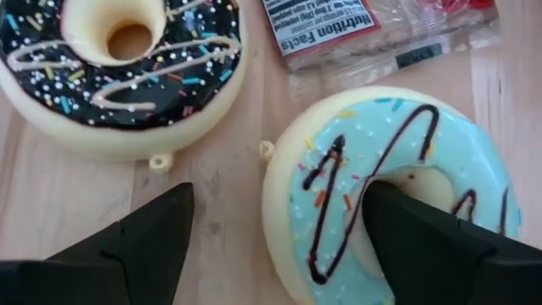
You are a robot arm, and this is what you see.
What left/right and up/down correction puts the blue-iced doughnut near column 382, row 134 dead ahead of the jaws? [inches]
1.3 inches to the right / 0.9 inches up.
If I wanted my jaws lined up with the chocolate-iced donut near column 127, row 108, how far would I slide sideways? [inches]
1.8 inches to the left.
